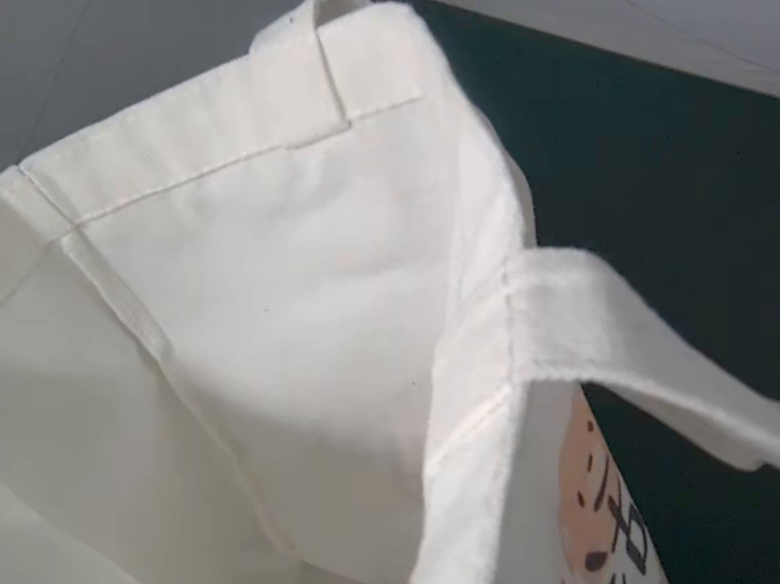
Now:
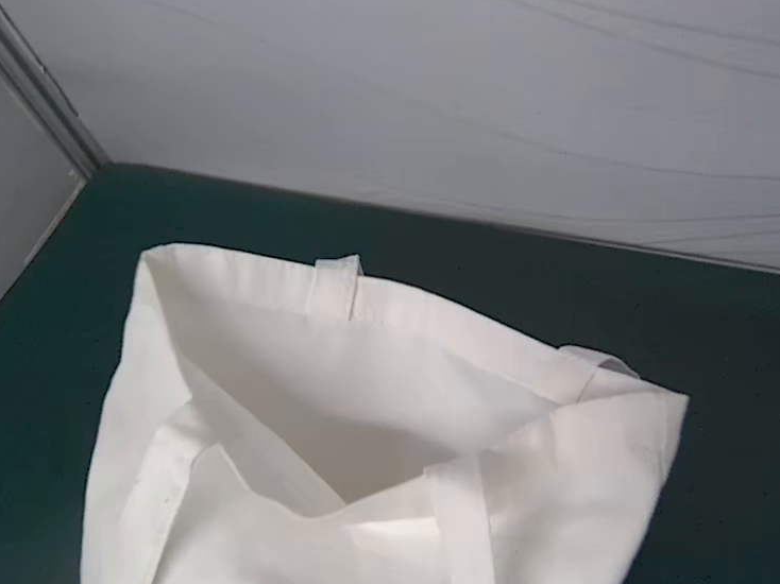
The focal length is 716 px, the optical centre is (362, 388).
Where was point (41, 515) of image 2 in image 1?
hidden
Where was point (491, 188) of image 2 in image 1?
out of view
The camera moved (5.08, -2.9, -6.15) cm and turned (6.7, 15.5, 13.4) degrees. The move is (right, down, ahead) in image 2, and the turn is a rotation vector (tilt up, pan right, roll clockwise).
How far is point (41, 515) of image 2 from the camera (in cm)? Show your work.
In image 1: hidden, so can't triangulate
Estimated depth ≈ 61.1 cm
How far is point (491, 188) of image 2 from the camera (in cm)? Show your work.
In image 1: out of view, so can't triangulate
Estimated depth ≈ 60.8 cm
